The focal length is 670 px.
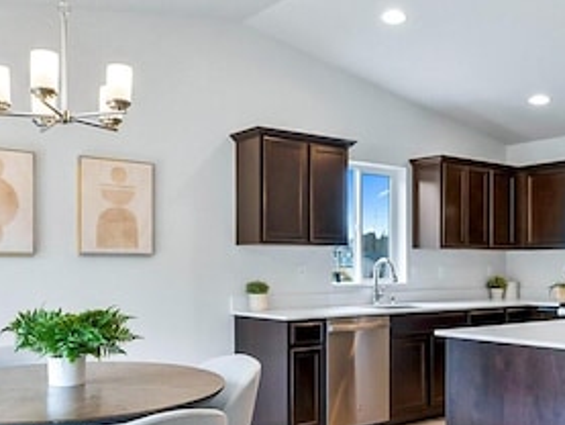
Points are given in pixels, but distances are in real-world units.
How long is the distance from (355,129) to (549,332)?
2802 millimetres

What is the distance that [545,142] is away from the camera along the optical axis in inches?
260

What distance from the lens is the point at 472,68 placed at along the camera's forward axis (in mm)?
5285

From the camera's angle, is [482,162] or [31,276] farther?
[482,162]

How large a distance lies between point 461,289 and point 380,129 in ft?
5.96

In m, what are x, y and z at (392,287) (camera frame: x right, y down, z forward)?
(0.97, 0.67, 5.86)

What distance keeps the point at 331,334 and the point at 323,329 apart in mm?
67

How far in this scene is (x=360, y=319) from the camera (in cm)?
477

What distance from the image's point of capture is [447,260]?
6.37m

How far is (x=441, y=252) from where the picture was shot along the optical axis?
630 centimetres

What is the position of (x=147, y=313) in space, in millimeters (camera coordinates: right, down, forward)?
(-900, 679, 4374)

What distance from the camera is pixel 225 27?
493 cm

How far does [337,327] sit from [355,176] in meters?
1.63

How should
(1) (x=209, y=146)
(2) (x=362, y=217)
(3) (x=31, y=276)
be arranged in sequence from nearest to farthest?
(3) (x=31, y=276)
(1) (x=209, y=146)
(2) (x=362, y=217)

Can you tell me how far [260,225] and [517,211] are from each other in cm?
303

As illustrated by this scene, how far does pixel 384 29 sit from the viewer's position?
4.83 metres

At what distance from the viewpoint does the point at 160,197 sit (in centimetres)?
450

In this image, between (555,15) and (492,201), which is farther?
(492,201)

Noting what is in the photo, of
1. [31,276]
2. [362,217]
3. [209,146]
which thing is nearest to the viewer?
[31,276]

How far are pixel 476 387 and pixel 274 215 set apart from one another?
2.00m

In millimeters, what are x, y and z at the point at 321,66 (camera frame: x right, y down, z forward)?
(306, -1155, 5482)

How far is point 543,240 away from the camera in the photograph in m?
6.29
